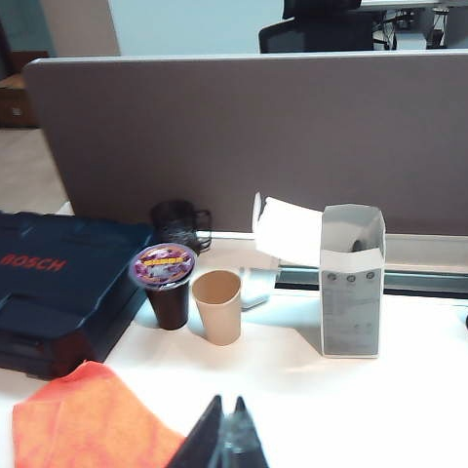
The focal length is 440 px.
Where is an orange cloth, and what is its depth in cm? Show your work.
Position in the image: (92, 419)
Edge pixels: (12, 414), (155, 414)
Span in pixels = 155 - 12 = 143 px
Physical span ≈ 19.0 cm
Depth = focal length · physical span / span in pixels = 440 · 19.0 / 143 = 58.5 cm
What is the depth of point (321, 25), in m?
1.294
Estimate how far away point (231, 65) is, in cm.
67.5
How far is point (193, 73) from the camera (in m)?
0.691
